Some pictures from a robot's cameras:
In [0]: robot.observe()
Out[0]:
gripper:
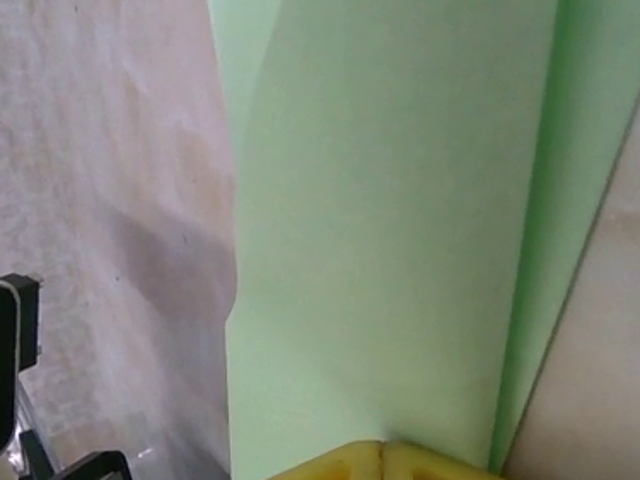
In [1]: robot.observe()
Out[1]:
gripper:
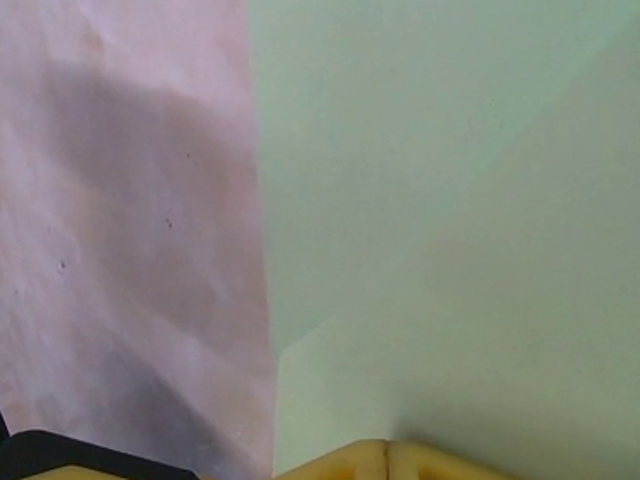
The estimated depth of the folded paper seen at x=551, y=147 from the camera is 6cm.
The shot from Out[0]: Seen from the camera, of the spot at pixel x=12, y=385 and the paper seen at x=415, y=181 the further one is the spot at pixel x=12, y=385.
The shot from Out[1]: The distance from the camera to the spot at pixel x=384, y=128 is 8cm.
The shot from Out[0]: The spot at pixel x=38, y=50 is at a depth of 26cm.
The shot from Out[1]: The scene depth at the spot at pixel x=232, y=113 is 11cm.
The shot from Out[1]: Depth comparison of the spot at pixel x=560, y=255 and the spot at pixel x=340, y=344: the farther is the spot at pixel x=340, y=344.
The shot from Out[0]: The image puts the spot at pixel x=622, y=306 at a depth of 6cm.
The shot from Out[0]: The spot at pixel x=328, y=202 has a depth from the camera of 9cm.
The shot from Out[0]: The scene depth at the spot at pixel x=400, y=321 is 8cm.
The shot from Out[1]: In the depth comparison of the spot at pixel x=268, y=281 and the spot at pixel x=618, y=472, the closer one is the spot at pixel x=618, y=472.
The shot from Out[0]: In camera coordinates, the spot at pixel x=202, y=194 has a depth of 15cm.
